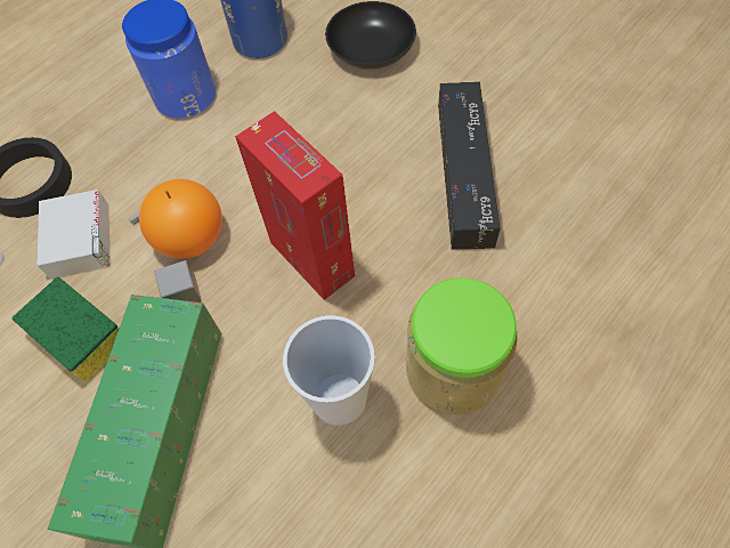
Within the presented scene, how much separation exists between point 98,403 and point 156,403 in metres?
0.05

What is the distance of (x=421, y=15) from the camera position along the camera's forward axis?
0.82m

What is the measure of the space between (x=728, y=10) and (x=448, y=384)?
0.65 meters

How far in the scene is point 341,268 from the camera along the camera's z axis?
61.0 centimetres

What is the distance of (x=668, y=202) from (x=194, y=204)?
0.49m

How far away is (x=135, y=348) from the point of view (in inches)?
21.31

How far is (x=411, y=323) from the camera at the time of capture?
0.52m

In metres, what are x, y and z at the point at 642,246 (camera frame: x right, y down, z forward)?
(0.283, -0.028, 0.647)

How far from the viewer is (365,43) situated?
0.80m

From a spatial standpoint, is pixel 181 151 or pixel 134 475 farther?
pixel 181 151

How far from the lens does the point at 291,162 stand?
50.3cm

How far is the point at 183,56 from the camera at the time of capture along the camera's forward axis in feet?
2.23

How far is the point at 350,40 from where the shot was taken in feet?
2.63

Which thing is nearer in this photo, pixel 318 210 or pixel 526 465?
pixel 318 210

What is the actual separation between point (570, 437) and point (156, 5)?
0.60 m

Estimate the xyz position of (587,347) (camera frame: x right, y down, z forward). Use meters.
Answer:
(0.210, 0.069, 0.597)

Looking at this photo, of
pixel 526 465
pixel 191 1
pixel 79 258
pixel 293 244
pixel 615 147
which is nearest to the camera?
pixel 526 465
